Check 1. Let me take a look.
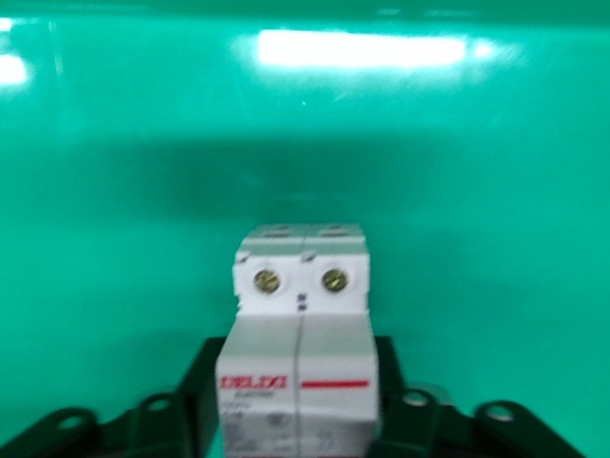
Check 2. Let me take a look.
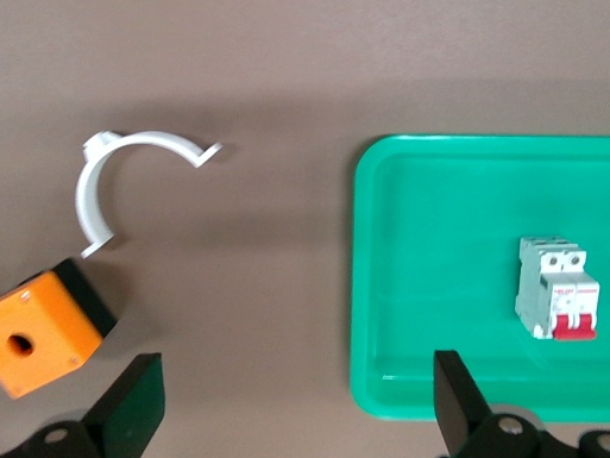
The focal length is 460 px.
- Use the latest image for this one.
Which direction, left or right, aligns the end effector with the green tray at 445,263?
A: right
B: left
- A
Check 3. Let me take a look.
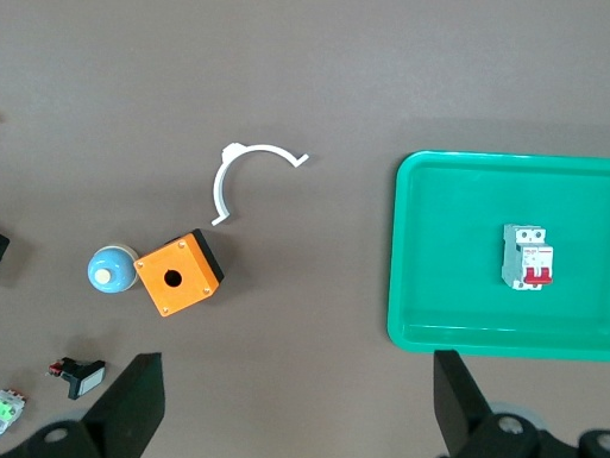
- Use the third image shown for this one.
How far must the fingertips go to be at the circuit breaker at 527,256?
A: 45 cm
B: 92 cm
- A
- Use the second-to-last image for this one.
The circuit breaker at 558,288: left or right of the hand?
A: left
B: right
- B
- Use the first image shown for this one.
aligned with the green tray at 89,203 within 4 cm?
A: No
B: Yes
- A
